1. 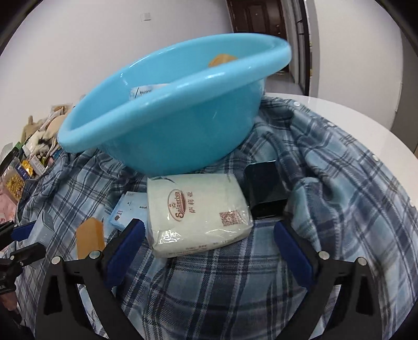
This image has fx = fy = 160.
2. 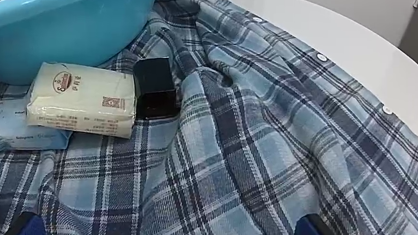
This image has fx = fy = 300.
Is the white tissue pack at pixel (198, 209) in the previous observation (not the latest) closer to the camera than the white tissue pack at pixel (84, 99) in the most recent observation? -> yes
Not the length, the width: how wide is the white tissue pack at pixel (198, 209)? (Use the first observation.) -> roughly 7.4cm
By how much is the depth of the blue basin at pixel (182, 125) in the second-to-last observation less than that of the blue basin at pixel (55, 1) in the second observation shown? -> 4.3cm
